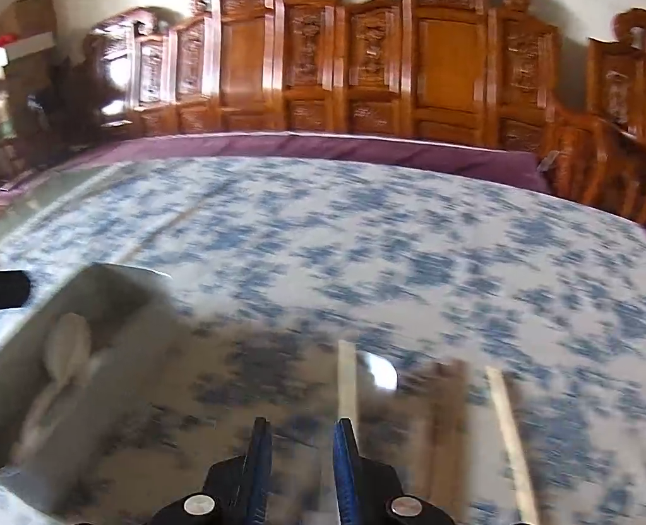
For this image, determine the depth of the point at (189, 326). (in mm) Its depth is about 323 millimetres.
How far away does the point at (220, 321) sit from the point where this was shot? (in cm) It's roughly 32.8 centimetres from the lens.
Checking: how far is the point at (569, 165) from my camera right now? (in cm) I'd say 75.9 centimetres.
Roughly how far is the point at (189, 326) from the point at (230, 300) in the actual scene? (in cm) Approximately 4.7 centimetres.
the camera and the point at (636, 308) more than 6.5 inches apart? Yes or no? yes
